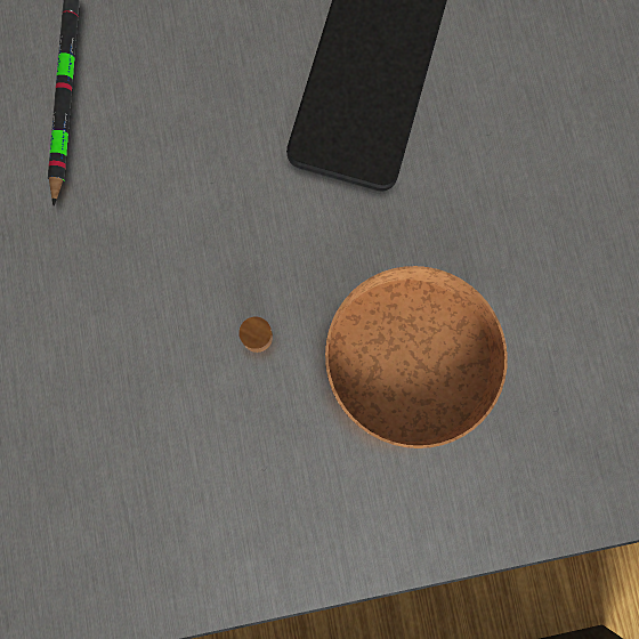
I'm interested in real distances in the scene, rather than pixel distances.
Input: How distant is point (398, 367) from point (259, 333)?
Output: 0.092 metres
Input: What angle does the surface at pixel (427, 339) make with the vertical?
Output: 90°
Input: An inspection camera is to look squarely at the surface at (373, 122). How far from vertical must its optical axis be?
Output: 0°
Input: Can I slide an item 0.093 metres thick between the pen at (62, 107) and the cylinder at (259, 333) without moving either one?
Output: Yes
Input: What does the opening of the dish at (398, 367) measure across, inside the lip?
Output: 0.107 metres
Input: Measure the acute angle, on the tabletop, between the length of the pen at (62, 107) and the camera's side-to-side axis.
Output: 89°
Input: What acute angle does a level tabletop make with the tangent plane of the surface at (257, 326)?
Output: 0°
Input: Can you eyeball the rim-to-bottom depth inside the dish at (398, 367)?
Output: 0.026 metres
